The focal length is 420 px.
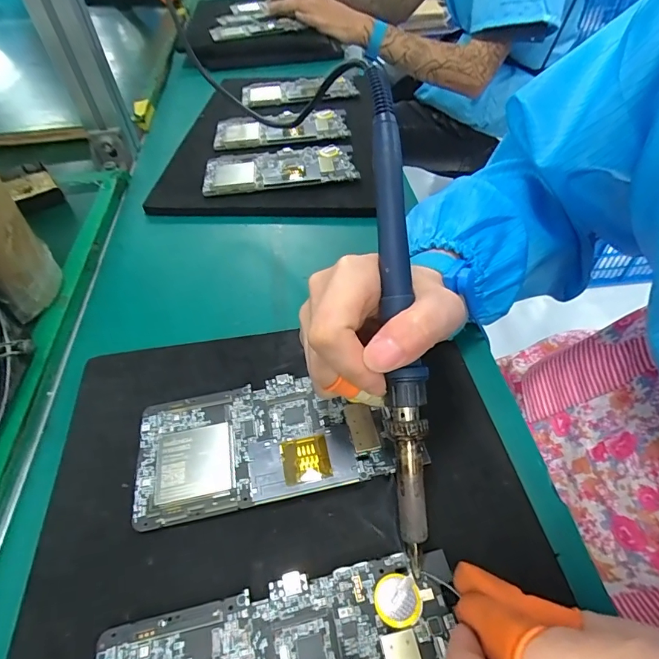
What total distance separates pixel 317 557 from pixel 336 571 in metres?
0.013

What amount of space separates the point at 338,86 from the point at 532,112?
13.37 inches

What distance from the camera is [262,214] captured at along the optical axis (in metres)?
0.404

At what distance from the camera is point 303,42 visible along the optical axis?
69.1cm

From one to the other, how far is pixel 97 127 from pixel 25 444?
1.232 feet

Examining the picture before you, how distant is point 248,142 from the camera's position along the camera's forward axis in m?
0.469

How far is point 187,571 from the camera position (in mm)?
201

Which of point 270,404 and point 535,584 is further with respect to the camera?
point 270,404

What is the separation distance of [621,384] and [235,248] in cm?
34.2

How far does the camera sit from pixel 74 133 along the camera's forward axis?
1.746 feet

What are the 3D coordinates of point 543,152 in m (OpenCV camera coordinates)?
(0.146, -0.120, 0.284)

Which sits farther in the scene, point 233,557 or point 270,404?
point 270,404

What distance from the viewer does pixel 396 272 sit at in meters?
0.195

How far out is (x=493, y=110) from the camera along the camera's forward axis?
0.846 m

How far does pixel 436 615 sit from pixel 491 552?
0.140 ft

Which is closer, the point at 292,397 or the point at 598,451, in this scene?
the point at 292,397

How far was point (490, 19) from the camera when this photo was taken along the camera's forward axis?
2.223ft

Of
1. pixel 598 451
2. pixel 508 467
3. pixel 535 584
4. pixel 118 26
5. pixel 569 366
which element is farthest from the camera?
pixel 118 26

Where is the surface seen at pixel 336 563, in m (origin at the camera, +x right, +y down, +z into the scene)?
(0.003, 0.112, 0.200)

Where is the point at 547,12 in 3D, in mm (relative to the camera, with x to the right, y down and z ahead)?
(332, -484, 637)

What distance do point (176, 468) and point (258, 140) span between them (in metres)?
0.376

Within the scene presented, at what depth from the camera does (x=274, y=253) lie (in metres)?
0.396

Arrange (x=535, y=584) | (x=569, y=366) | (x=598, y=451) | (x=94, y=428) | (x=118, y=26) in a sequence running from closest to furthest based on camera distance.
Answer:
(x=535, y=584), (x=94, y=428), (x=598, y=451), (x=569, y=366), (x=118, y=26)
